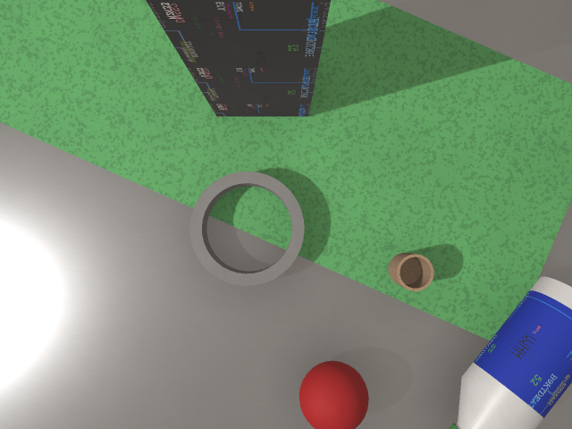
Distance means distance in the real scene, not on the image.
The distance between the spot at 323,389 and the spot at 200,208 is 6.9 inches.
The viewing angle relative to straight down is 2 degrees.
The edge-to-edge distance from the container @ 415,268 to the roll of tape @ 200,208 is 3.1 inches.
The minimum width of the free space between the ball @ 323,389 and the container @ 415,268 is 3.1 inches.
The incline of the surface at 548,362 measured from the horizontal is 11 degrees.
